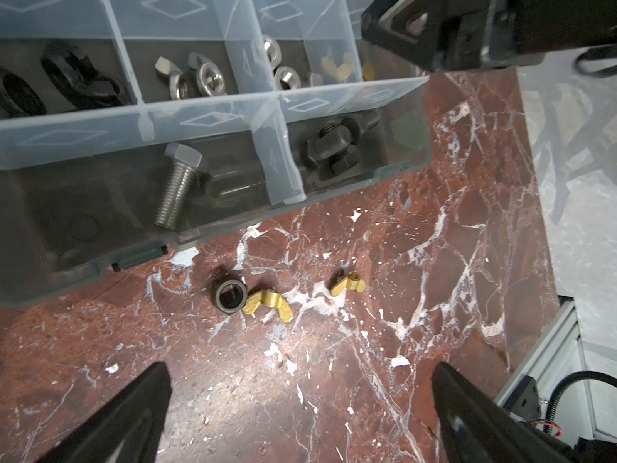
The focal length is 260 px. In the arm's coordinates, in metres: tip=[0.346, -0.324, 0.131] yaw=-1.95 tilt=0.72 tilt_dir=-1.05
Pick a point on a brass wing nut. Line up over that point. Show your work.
Brass wing nut: pixel (268, 301)
Where the gripper would land: (229, 317)
Offset right in the picture: about 0.028 m
Offset up in the picture: about 0.008 m
Picture right, in the arm's axes = (cos(yaw), sin(yaw)) = (cos(-1.95), sin(-1.95)) = (-0.370, -0.929)
Picture up, in the arm's axes = (-sin(yaw), cos(yaw)) = (0.929, -0.370)
Move = offset right * picture right + offset up * picture up = 0.028 * (-0.370, -0.929) + 0.008 * (0.929, -0.370) = (-0.003, -0.029) m
Target = tip + move = (0.346, -0.324) + (-0.003, -0.029) = (0.343, -0.353) m
Distance to move = sqrt((-0.003)^2 + (-0.029)^2) = 0.029 m
Lined up already (within 0.02 m)? 0.029 >= 0.02, so no
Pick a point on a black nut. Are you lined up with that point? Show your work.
Black nut: pixel (230, 295)
Where the gripper would land: (229, 317)
Offset right in the picture: about 0.002 m
Offset up in the picture: about 0.012 m
Picture right, in the arm's axes = (cos(yaw), sin(yaw)) = (cos(-1.95), sin(-1.95)) = (-0.370, -0.929)
Picture up, in the arm's axes = (-sin(yaw), cos(yaw)) = (0.929, -0.370)
Move = offset right * picture right + offset up * picture up = 0.002 * (-0.370, -0.929) + 0.012 * (0.929, -0.370) = (0.010, -0.006) m
Target = tip + move = (0.346, -0.324) + (0.010, -0.006) = (0.356, -0.330) m
Distance to move = sqrt(0.010^2 + (-0.006)^2) = 0.012 m
Lined up (within 0.02 m)? 0.012 < 0.02, so yes
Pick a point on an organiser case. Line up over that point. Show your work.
Organiser case: pixel (54, 257)
Where the gripper would land: (229, 317)
Offset right in the picture: about -0.099 m
Offset up in the picture: about 0.041 m
Picture right, in the arm's axes = (cos(yaw), sin(yaw)) = (cos(-1.95), sin(-1.95)) = (-0.370, -0.929)
Picture up, in the arm's axes = (-sin(yaw), cos(yaw)) = (0.929, -0.370)
Move = offset right * picture right + offset up * picture up = -0.099 * (-0.370, -0.929) + 0.041 * (0.929, -0.370) = (0.075, 0.077) m
Target = tip + move = (0.346, -0.324) + (0.075, 0.077) = (0.421, -0.247) m
Distance to move = sqrt(0.075^2 + 0.077^2) = 0.107 m
Lined up already (within 0.02 m)? 0.107 >= 0.02, so no
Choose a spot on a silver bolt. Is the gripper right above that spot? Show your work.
Silver bolt: pixel (177, 188)
Where the gripper would land: (229, 317)
Offset right in the picture: about -0.038 m
Offset up in the picture: about 0.082 m
Picture right, in the arm's axes = (cos(yaw), sin(yaw)) = (cos(-1.95), sin(-1.95)) = (-0.370, -0.929)
Picture up, in the arm's axes = (-sin(yaw), cos(yaw)) = (0.929, -0.370)
Move = offset right * picture right + offset up * picture up = -0.038 * (-0.370, -0.929) + 0.082 * (0.929, -0.370) = (0.090, 0.005) m
Target = tip + move = (0.346, -0.324) + (0.090, 0.005) = (0.436, -0.319) m
Distance to move = sqrt(0.090^2 + 0.005^2) = 0.090 m
Lined up (within 0.02 m)? 0.090 >= 0.02, so no
